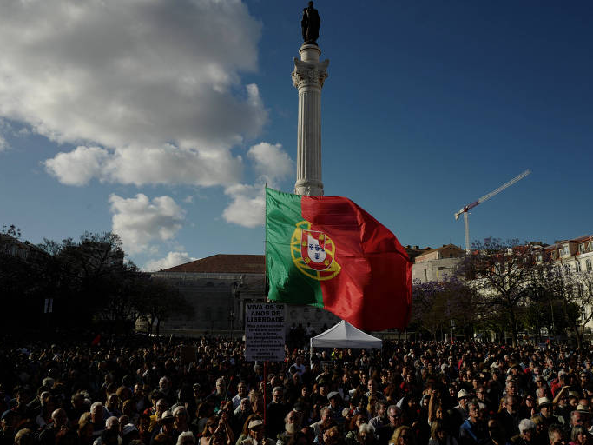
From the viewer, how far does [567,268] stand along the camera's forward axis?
41138 mm

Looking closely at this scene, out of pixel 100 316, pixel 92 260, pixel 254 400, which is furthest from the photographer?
pixel 100 316

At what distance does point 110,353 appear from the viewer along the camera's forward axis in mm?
17115

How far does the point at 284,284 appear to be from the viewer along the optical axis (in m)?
9.50

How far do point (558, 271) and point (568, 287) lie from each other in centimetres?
243

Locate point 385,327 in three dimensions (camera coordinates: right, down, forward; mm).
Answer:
(1660, 1940, 8774)

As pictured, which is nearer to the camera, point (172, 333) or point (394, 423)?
point (394, 423)

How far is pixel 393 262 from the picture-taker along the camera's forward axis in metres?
9.44

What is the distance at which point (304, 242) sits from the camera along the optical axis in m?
9.82

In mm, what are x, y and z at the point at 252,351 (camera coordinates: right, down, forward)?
(-648, 1894, 7011)

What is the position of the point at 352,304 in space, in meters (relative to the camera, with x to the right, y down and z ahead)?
(1.06, 1.56, 9.01)

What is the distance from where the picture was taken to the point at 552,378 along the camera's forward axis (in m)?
11.8

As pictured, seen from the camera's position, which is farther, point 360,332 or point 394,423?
point 360,332

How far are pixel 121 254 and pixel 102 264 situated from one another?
314 cm

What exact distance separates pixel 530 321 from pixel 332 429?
4608 centimetres

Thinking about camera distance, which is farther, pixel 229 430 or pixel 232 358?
pixel 232 358

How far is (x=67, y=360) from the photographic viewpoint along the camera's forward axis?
16099 millimetres

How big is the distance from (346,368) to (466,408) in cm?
596

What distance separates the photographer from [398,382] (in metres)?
9.86

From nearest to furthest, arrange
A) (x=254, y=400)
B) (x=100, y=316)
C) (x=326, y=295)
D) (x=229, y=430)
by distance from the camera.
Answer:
(x=229, y=430)
(x=254, y=400)
(x=326, y=295)
(x=100, y=316)

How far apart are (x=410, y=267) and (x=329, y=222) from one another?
6.18ft

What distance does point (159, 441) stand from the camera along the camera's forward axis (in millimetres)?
5618

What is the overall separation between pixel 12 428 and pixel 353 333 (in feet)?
46.7
